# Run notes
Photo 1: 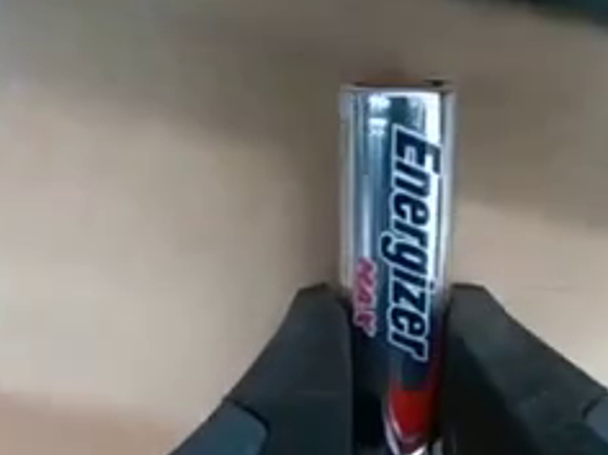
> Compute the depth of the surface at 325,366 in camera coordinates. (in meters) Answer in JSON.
{"answer_m": 0.082}
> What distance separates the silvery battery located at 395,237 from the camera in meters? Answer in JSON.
{"answer_m": 0.086}
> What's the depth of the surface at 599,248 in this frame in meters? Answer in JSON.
{"answer_m": 0.091}
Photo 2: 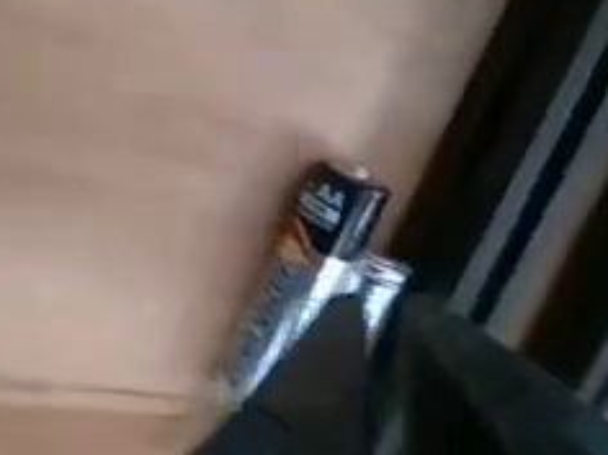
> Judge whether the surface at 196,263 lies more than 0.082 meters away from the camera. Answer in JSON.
{"answer": true}
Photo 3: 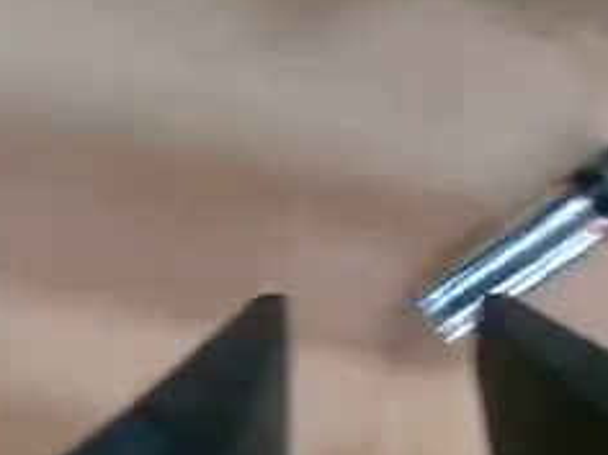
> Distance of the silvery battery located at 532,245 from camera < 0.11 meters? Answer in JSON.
{"answer": false}
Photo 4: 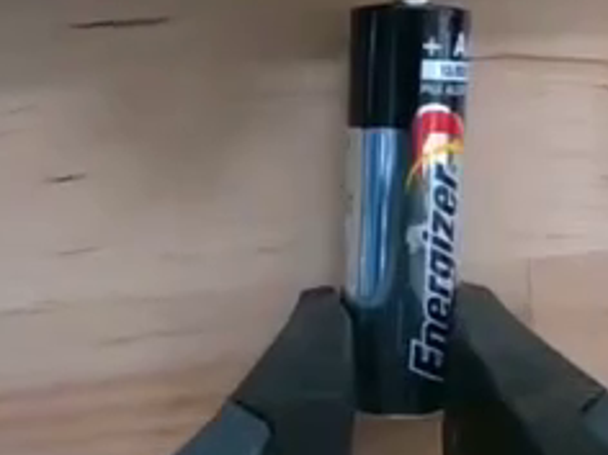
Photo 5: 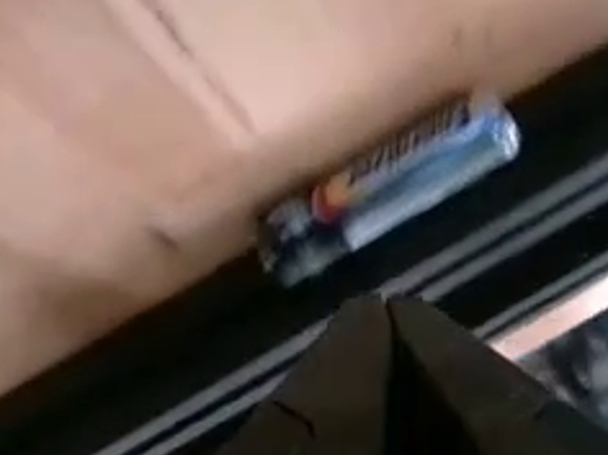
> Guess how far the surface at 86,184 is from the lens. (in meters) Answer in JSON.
{"answer_m": 0.124}
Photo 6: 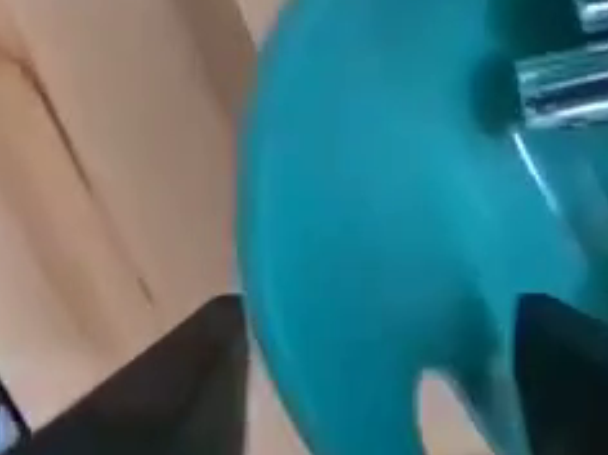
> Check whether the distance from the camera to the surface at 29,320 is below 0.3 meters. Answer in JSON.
{"answer": true}
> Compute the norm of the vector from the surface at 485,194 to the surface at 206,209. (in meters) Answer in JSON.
{"answer_m": 0.057}
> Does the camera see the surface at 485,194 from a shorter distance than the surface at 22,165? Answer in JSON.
{"answer": true}
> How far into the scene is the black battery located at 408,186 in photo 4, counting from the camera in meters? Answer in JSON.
{"answer_m": 0.093}
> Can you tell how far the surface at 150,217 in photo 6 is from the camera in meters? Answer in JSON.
{"answer_m": 0.167}
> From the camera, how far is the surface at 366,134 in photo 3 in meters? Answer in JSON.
{"answer_m": 0.155}
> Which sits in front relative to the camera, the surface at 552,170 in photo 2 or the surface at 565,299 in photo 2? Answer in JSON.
{"answer": "surface at 552,170 in photo 2"}
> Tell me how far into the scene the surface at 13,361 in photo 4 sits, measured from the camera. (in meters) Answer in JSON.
{"answer_m": 0.106}
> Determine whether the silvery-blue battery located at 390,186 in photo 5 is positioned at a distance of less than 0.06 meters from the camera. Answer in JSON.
{"answer": false}
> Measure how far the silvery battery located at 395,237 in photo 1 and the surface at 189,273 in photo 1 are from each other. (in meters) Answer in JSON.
{"answer_m": 0.024}
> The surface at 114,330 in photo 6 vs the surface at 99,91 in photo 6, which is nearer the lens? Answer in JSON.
{"answer": "surface at 99,91 in photo 6"}
